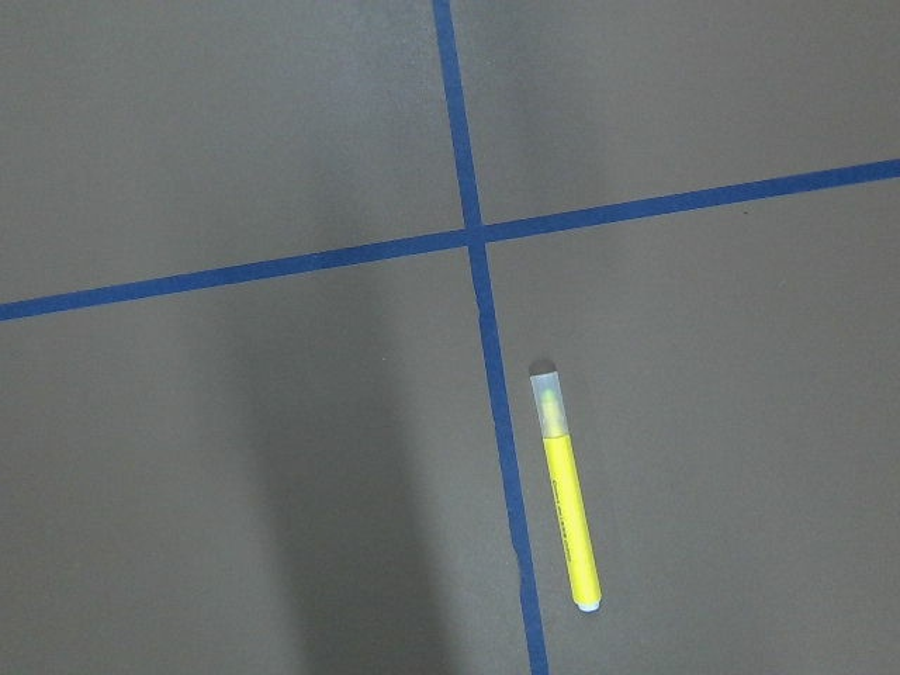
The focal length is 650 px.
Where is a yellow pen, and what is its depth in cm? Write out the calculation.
Pixel: (549, 394)
Endpoints: (544, 374), (590, 610)
Size in pixels = sqrt((590 - 544)**2 + (610 - 374)**2) = 240 px
Actual size ~ 13.3 cm
Depth = focal length * actual size / size in pixels = 650 * 13.3 / 240 = 36.0 cm
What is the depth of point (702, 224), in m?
0.368
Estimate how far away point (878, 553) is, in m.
0.362
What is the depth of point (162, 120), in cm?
38.6
